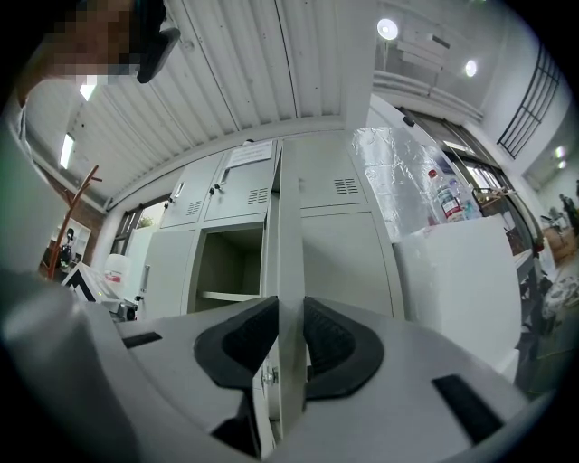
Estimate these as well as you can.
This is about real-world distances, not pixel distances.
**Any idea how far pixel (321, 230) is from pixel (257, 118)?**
1679 mm

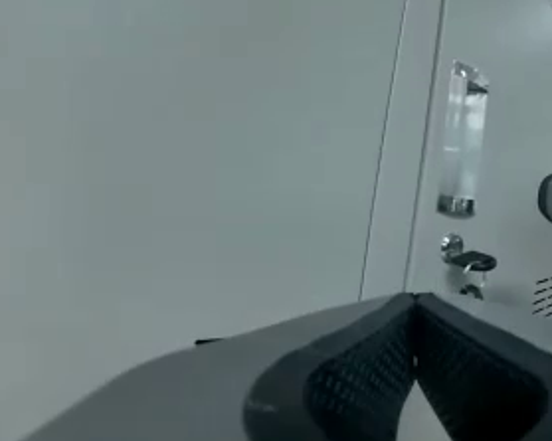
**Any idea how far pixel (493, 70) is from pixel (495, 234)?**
135 mm

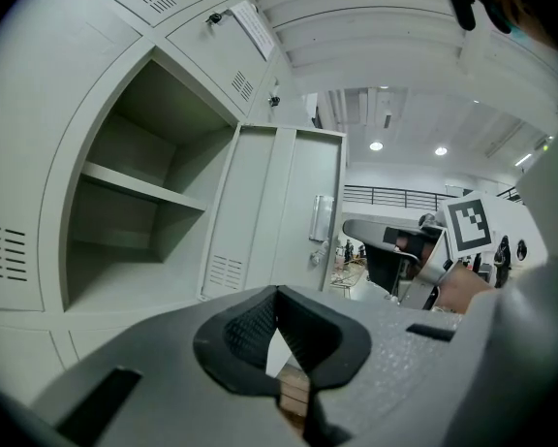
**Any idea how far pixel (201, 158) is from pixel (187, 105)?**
159 mm

